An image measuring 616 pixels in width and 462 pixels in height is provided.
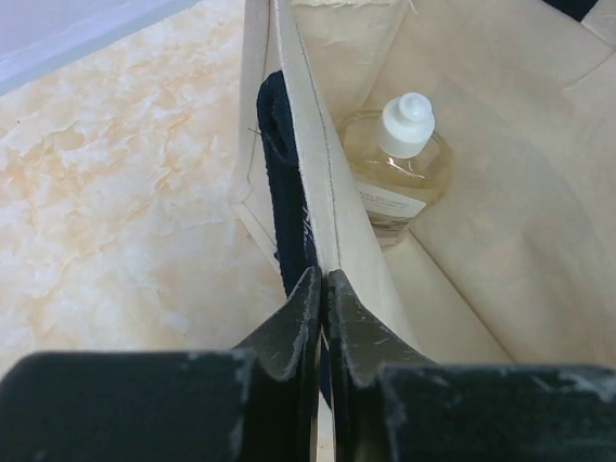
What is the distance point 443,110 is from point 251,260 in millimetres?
206

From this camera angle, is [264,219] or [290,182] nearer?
[290,182]

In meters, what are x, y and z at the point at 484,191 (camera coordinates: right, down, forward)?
(0.128, -0.029, 0.303)

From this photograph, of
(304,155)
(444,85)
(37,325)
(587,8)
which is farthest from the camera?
(37,325)

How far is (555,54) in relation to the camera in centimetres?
22.6

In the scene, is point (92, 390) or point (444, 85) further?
point (444, 85)

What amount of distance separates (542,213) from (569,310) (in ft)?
0.23

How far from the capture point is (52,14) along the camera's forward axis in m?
0.43

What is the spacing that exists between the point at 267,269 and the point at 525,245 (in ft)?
0.70

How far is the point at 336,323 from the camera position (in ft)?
0.32

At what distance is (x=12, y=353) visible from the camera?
0.35 m

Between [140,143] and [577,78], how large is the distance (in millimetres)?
365

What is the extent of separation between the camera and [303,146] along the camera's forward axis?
0.495 feet

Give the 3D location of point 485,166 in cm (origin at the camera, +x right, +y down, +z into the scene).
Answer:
(12.5, -4.5, 29.2)

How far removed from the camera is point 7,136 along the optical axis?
1.341 ft

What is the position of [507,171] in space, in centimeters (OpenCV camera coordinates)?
(13.6, -4.0, 28.3)

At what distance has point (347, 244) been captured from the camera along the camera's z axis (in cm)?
16.4

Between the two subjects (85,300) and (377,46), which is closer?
(377,46)

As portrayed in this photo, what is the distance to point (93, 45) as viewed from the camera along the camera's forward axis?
17.75 inches

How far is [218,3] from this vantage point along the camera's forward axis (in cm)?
47.8

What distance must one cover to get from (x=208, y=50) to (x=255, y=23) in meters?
0.30

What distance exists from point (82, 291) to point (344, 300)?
327 mm

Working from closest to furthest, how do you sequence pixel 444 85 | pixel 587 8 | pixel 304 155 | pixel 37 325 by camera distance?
pixel 304 155 → pixel 587 8 → pixel 444 85 → pixel 37 325
